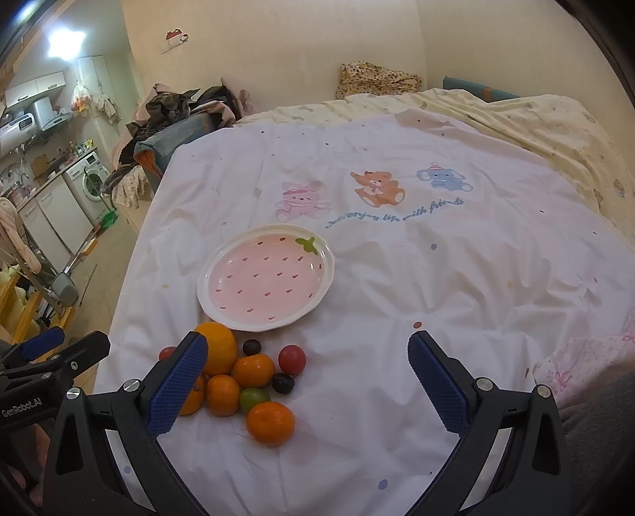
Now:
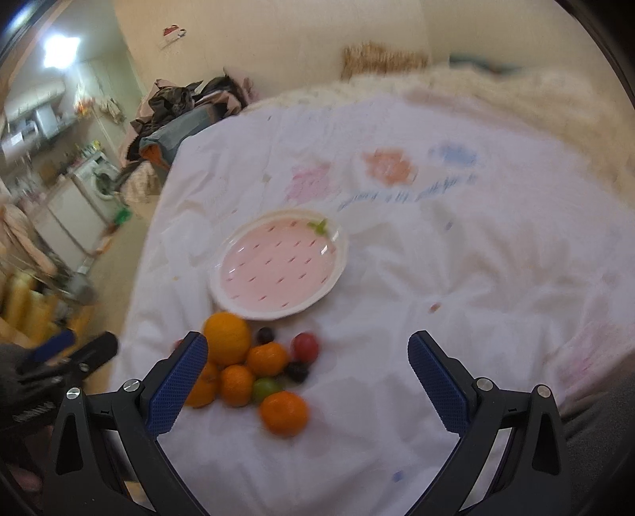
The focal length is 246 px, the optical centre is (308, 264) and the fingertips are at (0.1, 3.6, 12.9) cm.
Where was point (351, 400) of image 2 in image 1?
[336, 412]
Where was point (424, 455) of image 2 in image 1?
[408, 464]
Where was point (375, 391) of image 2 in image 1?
[360, 404]
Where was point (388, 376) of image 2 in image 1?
[373, 390]
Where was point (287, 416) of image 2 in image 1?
[274, 426]
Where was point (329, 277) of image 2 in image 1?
[316, 293]
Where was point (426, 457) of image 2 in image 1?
[410, 466]
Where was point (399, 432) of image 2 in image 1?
[383, 442]
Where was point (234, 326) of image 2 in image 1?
[223, 335]
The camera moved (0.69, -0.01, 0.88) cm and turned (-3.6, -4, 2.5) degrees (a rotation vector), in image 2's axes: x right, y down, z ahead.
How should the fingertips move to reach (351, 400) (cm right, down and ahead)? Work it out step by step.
In image 1: (336, 412)
Lens distortion: too large to triangulate
Estimated depth ~ 19.0 cm
Right of the camera ~ 3.8 cm
Down from the camera ~ 12.0 cm
Offset = (right, down, depth) - fingertips = (3.8, 12.0, 19.0) - (0.1, 3.6, 12.9) = (3.7, 8.4, 6.1) cm
Is that point where the fingertips would close? no
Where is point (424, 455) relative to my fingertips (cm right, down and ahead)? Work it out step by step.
In image 1: (408, 464)
Lens distortion: too large to triangulate
Estimated depth ~ 13.9 cm
Right of the camera ~ 9.7 cm
Down from the camera ~ 15.8 cm
Offset = (right, down, depth) - fingertips = (9.7, 15.8, 13.9) - (0.1, 3.6, 12.9) = (9.6, 12.2, 1.0) cm
Is that point where the fingertips would close? no
